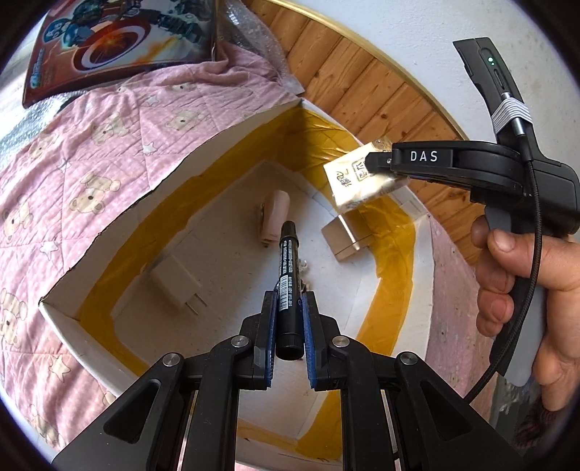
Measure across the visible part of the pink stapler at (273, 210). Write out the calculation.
Physical size ≈ 6.6 cm
Endpoints: (265, 246), (278, 189)
Size in the image = sqrt((278 - 265)^2 + (246 - 189)^2) = 58 px
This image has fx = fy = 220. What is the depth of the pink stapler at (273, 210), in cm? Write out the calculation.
Depth = focal length * physical size / size in the image = 220 * 6.6 / 58 = 25.0 cm
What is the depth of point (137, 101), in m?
0.253
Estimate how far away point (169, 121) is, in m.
0.273
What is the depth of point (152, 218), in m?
0.135
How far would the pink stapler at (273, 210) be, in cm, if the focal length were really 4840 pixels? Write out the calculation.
Depth = focal length * physical size / size in the image = 4840 * 6.6 / 58 = 550.8 cm
